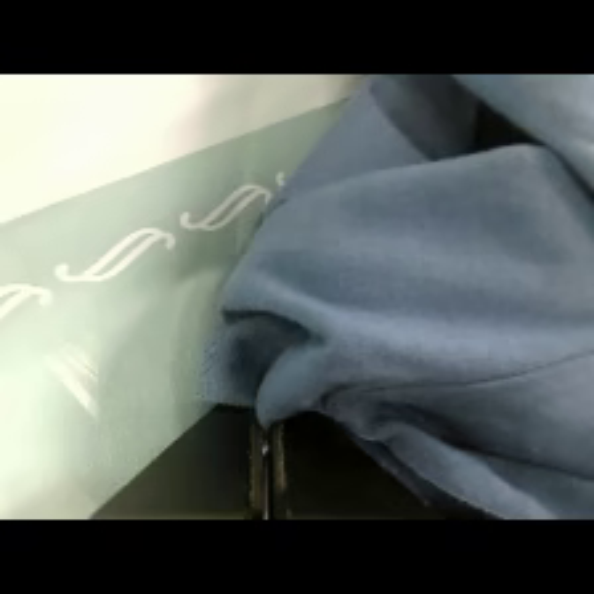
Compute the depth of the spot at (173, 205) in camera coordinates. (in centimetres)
The distance between the lens and the spot at (173, 205) is 16.5 cm.
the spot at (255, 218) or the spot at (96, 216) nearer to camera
When the spot at (255, 218) and the spot at (96, 216) are compared by distance to the camera, the closer is the spot at (96, 216).
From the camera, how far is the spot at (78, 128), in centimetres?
From the viewpoint of this photo, the spot at (78, 128) is 13.8 cm away.
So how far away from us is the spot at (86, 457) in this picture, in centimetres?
In this image, the depth of the spot at (86, 457) is roughly 17.9 cm.
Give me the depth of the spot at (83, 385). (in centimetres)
Seen from the camera, the spot at (83, 385) lies at a depth of 16.8 cm.
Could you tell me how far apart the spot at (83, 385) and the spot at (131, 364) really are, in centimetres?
The actual distance between the spot at (83, 385) and the spot at (131, 364) is close to 1.5 cm.
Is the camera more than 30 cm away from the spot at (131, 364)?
No
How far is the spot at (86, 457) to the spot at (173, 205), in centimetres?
Taking depth into account, the spot at (86, 457) and the spot at (173, 205) are 7.5 cm apart.
